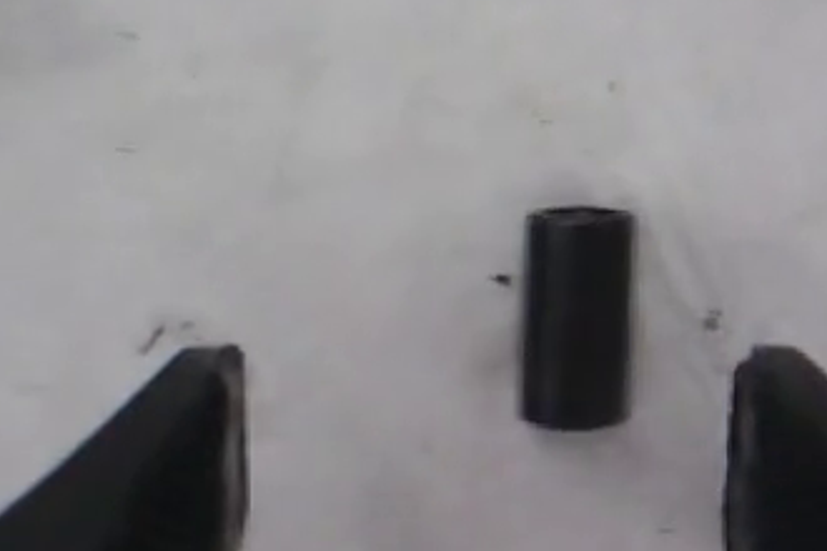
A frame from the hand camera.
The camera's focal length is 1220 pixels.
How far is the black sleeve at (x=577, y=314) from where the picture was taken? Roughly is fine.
Approximately 20 cm
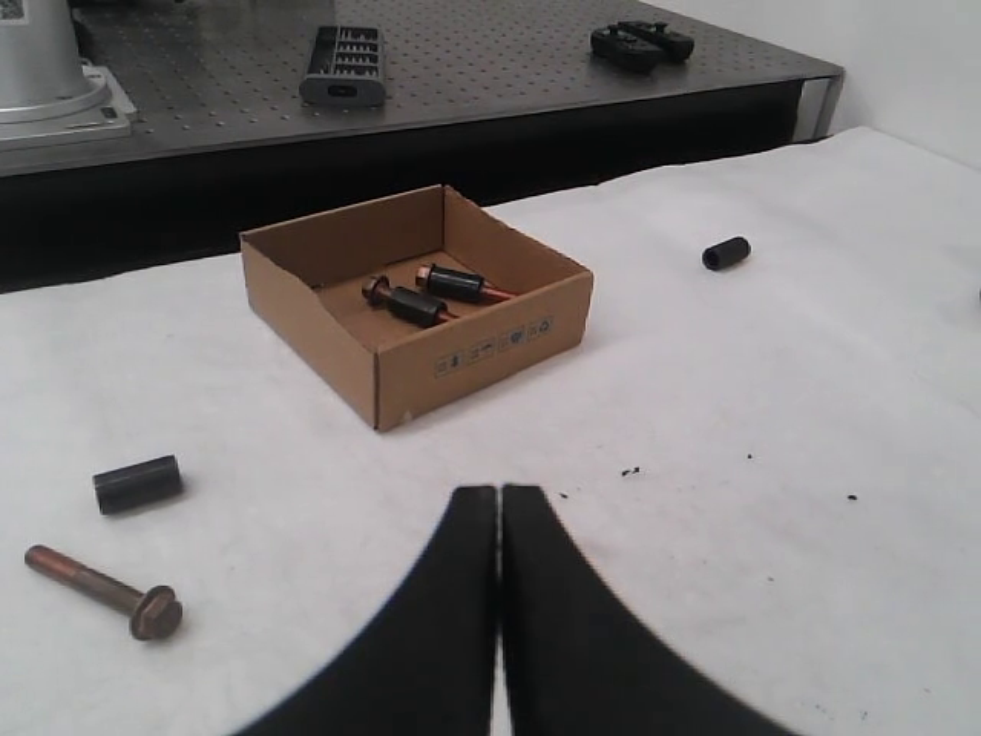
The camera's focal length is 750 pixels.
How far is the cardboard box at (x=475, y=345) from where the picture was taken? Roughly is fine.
Approximately 40 cm
